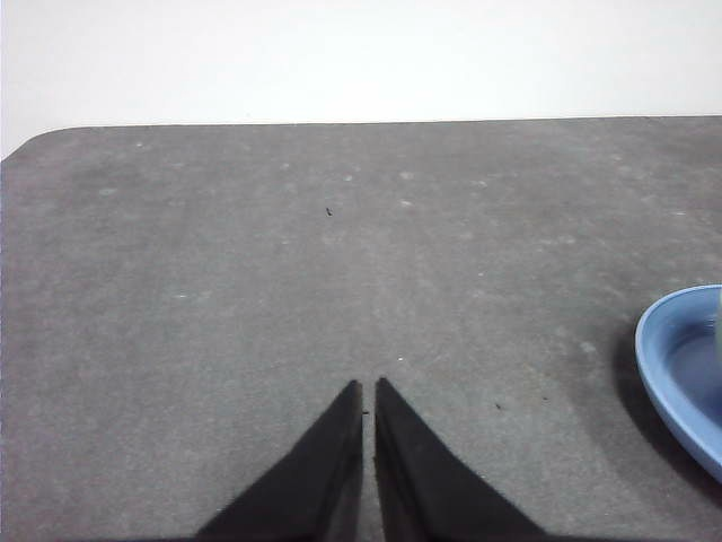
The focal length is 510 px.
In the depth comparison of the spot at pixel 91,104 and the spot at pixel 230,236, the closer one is the spot at pixel 230,236.
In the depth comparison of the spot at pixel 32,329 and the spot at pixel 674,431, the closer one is the spot at pixel 674,431.
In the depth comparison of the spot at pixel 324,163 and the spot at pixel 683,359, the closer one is the spot at pixel 683,359.
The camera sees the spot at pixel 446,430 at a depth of 10.5 inches.
